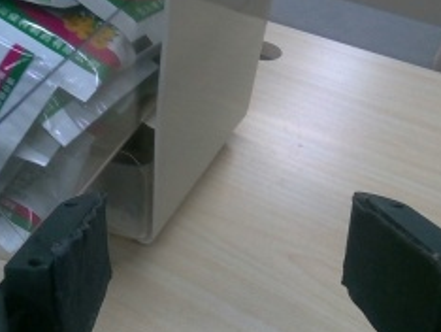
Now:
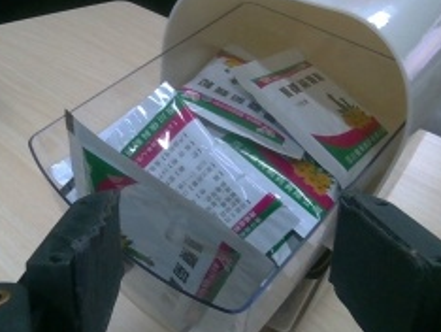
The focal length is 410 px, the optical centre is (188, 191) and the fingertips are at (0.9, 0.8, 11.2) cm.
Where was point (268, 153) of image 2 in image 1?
[31, 9]
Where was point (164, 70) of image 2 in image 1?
out of view
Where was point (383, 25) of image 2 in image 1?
out of view
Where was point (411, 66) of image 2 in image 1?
out of view
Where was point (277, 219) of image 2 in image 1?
[37, 77]
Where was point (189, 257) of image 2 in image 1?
out of view
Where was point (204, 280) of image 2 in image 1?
out of view
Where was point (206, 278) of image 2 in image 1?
out of view
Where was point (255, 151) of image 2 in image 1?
[16, 10]
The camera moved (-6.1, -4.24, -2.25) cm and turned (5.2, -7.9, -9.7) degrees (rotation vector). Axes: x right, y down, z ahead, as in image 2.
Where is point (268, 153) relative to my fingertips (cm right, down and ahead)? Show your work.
In image 1: (31, 9)
Lens distortion: small
Without the rotation = (31, 9) rotated by (-5.2, 7.9, 9.7) degrees = (124, 40)
Shift in x = 124 − 268 = -144 px
Pixels from centre = 124 − 188 = -64 px
Depth = (focal length × move right − pixels from centre × move ahead) / shift = (410 × (-6.1) − (-64) × (-2.25)) / (-144) = (-2501 − 144) / (-144) = -2645 / (-144) = 18.4 cm
Right of the camera = (x − centre x) × depth / focal length = (268 − 188) × 18.4 / 410 = 3.6 cm
Down from the camera = (y − centre y) × depth / focal length = (153 − 191) × 18.4 / 410 = -1.7 cm
From the fingertips = (right, down, depth) − fingertips = (3.6, -1.7, 18.4) − (0.9, 0.8, 11.2) = (2.7, -2.5, 7.2) cm
Between the fingers? no
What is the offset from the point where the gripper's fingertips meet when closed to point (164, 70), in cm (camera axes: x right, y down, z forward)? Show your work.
In image 1: out of view, so can't triangulate
Estimated depth ≈ 22.0 cm
Right of the camera = (x − centre x) × depth / focal length = (164 − 188) × 22.0 / 410 = -1.3 cm
Down from the camera = (y − centre y) × depth / focal length = (70 − 191) × 22.0 / 410 = -6.5 cm
From the fingertips = (right, down, depth) − fingertips = (-1.3, -6.5, 22.0) − (0.9, 0.8, 11.2) = (-2.2, -7.3, 10.8) cm
Between the fingers? no
